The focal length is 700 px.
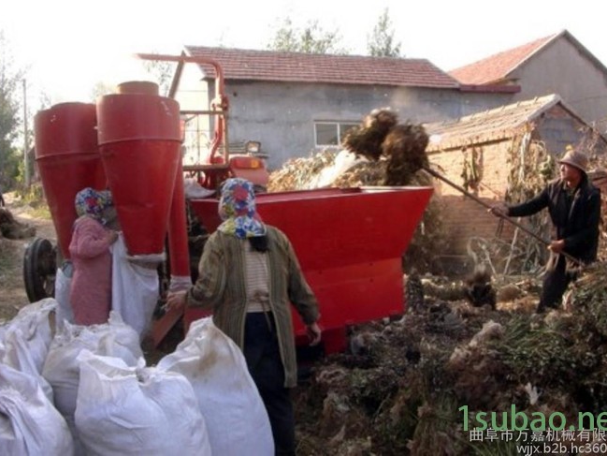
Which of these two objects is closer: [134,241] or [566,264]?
[134,241]

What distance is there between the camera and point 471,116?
11.8m

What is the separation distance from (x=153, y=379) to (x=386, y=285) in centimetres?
262

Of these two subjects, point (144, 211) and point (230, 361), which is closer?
point (230, 361)

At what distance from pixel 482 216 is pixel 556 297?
190 inches

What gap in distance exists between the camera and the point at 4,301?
852 cm

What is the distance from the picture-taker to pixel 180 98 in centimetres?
2198

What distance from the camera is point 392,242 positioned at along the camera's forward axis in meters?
5.30

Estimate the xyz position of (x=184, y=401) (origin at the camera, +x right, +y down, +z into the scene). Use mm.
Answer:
(-526, 767, 3127)

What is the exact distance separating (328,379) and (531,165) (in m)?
5.66

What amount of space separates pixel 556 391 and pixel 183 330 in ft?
8.70

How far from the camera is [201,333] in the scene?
138 inches

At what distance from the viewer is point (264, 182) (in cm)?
646

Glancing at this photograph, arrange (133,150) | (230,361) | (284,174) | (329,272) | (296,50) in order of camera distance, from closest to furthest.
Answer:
(230,361)
(133,150)
(329,272)
(284,174)
(296,50)

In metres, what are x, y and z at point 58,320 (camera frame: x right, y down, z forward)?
(-1.54, 0.58, 4.45)

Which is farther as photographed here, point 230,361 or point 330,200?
point 330,200

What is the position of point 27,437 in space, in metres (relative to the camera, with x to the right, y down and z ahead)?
(-1.09, 0.83, 2.81)

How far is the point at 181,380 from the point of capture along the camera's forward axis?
3209mm

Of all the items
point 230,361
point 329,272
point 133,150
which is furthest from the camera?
point 329,272

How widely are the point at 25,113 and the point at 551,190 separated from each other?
3669 centimetres

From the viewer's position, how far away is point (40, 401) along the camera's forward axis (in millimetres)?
3012

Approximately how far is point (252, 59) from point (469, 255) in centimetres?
1194

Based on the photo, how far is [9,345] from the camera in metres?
3.29
